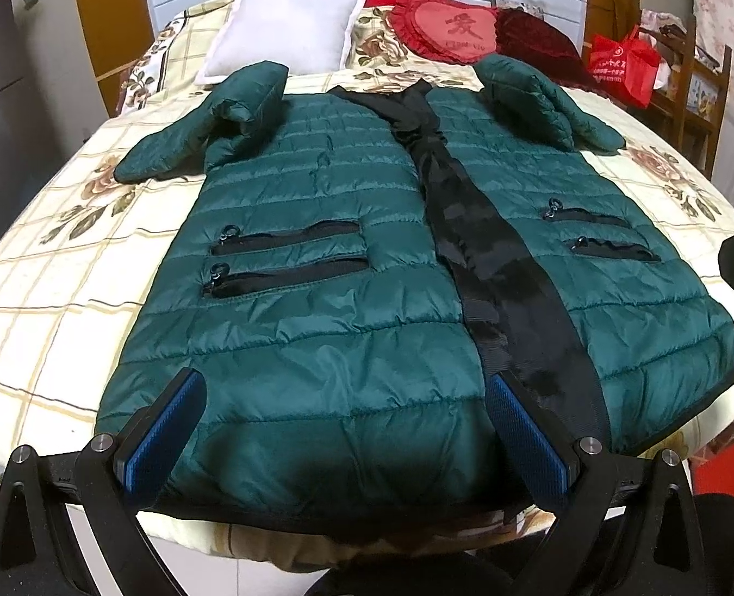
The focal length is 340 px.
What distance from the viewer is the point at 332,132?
35.5 cm

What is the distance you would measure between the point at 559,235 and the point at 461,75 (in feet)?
2.11

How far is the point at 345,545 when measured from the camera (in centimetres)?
13.0

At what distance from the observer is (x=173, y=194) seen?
1.087ft

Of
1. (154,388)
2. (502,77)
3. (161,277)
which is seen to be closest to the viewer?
(154,388)

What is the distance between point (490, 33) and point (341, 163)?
106.5 centimetres

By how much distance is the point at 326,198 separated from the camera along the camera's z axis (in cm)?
25.9

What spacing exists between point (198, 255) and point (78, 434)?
0.17m

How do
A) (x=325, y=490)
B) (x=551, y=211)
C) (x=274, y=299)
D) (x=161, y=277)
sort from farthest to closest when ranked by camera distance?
(x=551, y=211), (x=161, y=277), (x=274, y=299), (x=325, y=490)

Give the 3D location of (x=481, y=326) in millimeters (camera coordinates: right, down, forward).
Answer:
(56, 14, 158)

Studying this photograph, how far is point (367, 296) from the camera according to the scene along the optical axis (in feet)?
0.57

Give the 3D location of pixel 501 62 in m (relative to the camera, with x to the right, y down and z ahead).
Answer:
(0.189, -0.314, 0.344)

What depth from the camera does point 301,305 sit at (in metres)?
0.18

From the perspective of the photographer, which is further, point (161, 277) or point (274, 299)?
point (161, 277)

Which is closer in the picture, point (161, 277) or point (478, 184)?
point (161, 277)

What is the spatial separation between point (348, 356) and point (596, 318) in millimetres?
148

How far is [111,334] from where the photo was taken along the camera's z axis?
0.21 m

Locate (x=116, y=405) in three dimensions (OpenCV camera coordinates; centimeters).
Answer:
(-13.5, 6.1, 13.8)

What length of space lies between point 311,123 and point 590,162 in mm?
389

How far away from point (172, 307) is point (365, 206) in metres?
0.15

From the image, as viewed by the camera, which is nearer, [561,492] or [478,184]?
[561,492]

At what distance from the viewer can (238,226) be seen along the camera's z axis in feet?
0.81

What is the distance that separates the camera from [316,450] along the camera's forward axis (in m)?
0.13
